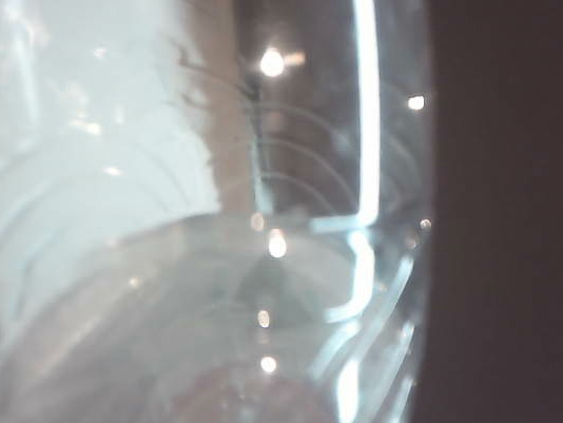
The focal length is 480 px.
**Give me the depth of the spot at pixel (489,88).**
Around 366 millimetres.

**From the spot at pixel (489,88), how far is the spot at pixel (529,349)?**
Around 205 millimetres.

**what depth is the spot at pixel (474,142) at**
Around 376 millimetres.

